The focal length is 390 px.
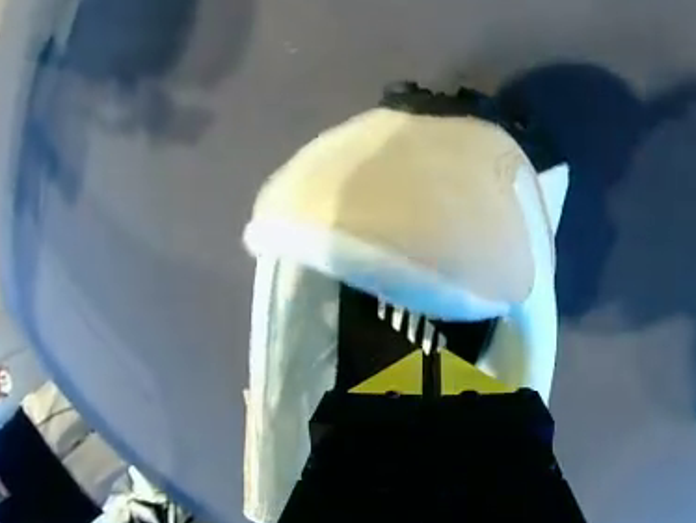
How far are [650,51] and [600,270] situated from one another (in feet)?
0.33

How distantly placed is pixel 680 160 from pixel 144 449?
1.832 feet

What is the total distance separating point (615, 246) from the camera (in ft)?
0.46

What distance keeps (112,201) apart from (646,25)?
1.162ft

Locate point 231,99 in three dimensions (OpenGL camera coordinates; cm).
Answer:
(-6.7, 8.4, -19.5)

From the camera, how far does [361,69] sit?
0.531 feet

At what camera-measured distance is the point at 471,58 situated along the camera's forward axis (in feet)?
0.46

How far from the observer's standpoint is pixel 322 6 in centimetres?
16.0

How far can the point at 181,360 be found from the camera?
283mm

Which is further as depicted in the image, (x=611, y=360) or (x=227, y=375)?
(x=227, y=375)

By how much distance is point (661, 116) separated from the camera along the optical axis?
11.5 centimetres

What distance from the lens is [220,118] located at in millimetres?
201

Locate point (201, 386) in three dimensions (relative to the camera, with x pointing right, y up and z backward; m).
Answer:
(-0.117, -0.098, -0.283)

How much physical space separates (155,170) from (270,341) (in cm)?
17.7

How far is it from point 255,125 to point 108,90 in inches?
6.25

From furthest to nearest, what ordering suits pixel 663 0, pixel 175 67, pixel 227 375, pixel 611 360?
pixel 227 375 > pixel 175 67 > pixel 611 360 > pixel 663 0

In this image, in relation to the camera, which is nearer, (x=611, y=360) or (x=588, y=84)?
(x=588, y=84)

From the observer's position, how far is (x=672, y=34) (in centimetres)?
10.0

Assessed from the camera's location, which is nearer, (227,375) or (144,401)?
(227,375)

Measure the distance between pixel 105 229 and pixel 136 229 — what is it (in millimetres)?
53

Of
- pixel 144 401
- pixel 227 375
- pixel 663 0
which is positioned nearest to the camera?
pixel 663 0

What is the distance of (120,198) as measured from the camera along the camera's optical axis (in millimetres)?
262

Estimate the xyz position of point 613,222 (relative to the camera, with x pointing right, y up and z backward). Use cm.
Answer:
(11.1, 1.4, -13.7)
